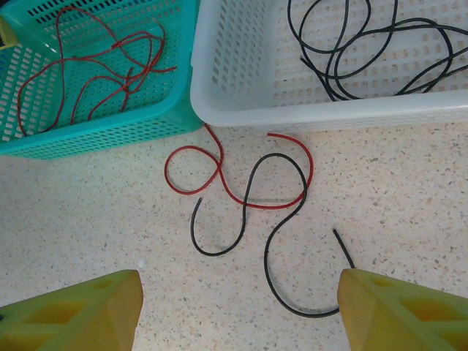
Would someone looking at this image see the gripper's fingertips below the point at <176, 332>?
No.
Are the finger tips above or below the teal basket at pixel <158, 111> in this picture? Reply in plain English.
The finger tips appear below the teal basket at pixel <158, 111> in the picture.
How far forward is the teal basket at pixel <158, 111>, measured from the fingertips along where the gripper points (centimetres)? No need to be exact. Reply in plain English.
Measured along the approach axis, the fingertips are short of the teal basket at pixel <158, 111> by 19 centimetres.
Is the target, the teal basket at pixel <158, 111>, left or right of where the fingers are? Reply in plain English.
The teal basket at pixel <158, 111> is positioned to the gripper's left.
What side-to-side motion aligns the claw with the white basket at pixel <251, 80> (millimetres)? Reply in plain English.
The side offset from the fingertips to the white basket at pixel <251, 80> works out to 15 millimetres to the right.
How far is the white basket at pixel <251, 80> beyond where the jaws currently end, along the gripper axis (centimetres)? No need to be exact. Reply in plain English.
The white basket at pixel <251, 80> lies ahead of the gripper tips, along the gripper axis, by 26 centimetres.
